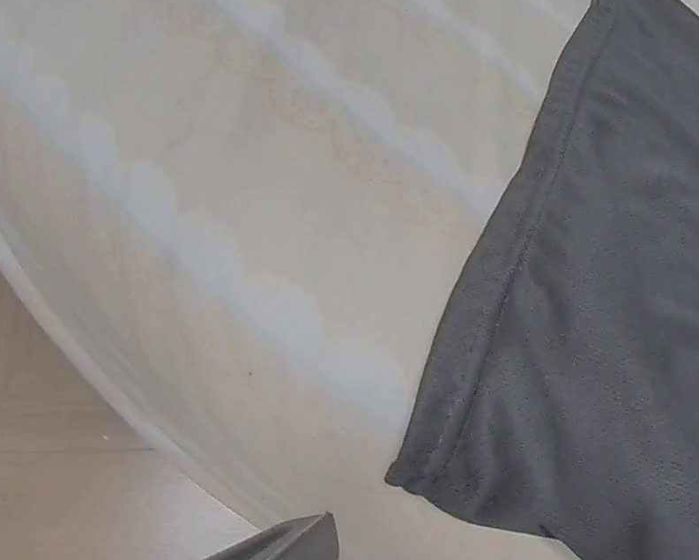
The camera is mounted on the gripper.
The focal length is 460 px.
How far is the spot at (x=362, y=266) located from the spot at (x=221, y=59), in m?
0.092 m
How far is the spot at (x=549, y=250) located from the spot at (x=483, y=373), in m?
0.051 m
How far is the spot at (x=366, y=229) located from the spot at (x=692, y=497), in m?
0.149 m
